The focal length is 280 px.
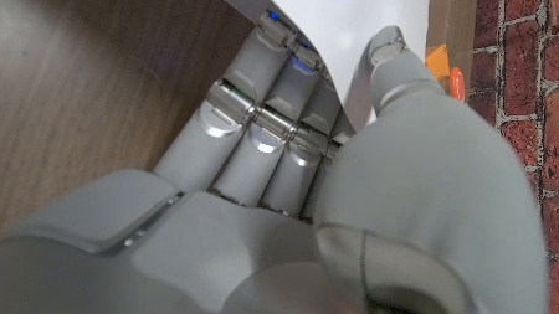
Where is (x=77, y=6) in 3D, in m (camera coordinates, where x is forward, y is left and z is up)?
(0.136, 0.092, 0.065)

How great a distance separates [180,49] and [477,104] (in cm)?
60.5

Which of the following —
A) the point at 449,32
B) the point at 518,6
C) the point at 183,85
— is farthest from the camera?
the point at 518,6

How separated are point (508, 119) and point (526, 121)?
2.7 centimetres

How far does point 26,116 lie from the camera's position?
129mm

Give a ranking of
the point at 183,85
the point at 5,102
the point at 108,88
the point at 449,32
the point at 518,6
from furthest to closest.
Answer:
the point at 518,6, the point at 449,32, the point at 183,85, the point at 108,88, the point at 5,102

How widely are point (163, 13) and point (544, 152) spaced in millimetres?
613

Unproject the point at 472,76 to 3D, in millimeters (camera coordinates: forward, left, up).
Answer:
(552, -425, 164)

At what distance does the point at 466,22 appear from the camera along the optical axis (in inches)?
20.57

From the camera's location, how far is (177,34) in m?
0.164

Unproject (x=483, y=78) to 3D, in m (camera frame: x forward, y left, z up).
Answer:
(0.535, -0.437, 0.154)

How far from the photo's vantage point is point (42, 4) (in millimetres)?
129

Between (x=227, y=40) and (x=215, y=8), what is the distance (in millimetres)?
19

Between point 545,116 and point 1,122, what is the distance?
684mm

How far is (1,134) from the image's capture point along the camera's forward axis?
125 millimetres

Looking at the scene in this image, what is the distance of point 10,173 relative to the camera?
0.127 m

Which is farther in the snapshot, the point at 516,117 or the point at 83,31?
the point at 516,117

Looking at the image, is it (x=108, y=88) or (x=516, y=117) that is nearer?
(x=108, y=88)

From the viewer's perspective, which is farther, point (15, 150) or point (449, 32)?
point (449, 32)

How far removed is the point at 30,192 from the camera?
131mm

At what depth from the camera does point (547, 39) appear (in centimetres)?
46.1

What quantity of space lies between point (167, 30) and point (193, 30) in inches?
0.60

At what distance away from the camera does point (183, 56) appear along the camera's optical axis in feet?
0.549
